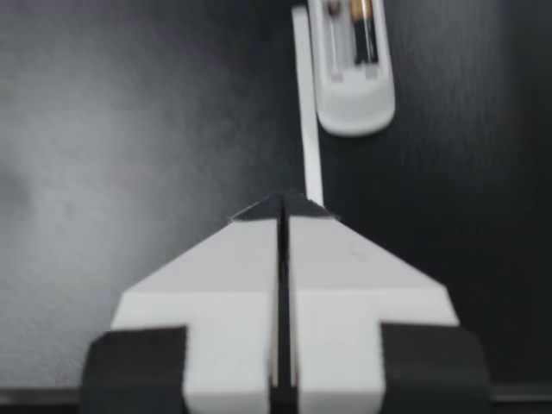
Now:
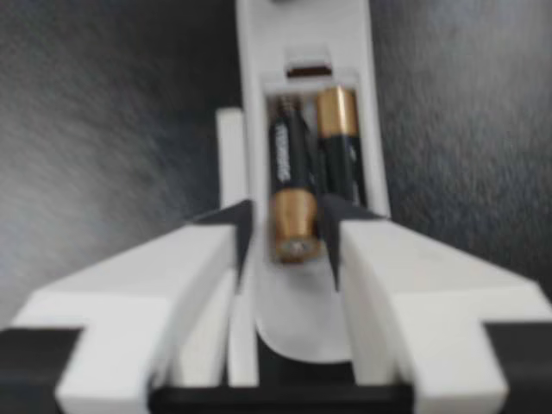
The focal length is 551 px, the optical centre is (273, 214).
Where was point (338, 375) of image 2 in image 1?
[363, 141]
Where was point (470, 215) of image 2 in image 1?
[436, 52]
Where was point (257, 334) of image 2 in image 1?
[318, 123]
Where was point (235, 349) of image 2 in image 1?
[306, 131]
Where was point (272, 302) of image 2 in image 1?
[327, 97]
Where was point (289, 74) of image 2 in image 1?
out of view
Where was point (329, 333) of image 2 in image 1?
[357, 113]
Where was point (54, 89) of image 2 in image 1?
out of view
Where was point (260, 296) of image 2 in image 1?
[320, 95]
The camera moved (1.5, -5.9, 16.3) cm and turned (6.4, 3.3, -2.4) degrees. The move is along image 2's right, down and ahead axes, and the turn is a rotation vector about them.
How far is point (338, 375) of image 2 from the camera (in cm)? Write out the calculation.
Same point in image 1: (363, 141)
Lens distortion: small
Corrected for the turn = (363, 141) rotated by (-6.4, -3.3, 2.4) degrees = (332, 206)
Shift in y = 206 - 375 = -169 px
Pixels from centre = 206 - 214 = -8 px
Depth = (focal length * move down - pixels from centre * move ahead) / shift = (551 * (-5.9) - (-8) * 16.3) / (-169) = (-3250.9 - (-130.4)) / (-169) = -3120.5 / (-169) = 18.5 cm
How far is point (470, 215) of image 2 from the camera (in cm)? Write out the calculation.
Same point in image 1: (436, 52)
Lens distortion: small
Corrected for the turn = (436, 52) rotated by (-6.4, -3.3, 2.4) degrees = (403, 125)
Shift in y = 125 - 215 = -90 px
Pixels from centre = 125 - 214 = -89 px
Depth = (focal length * move down - pixels from centre * move ahead) / shift = (551 * (-5.9) - (-89) * 16.3) / (-90) = (-3250.9 - (-1450.7)) / (-90) = -1800.2 / (-90) = 20.0 cm
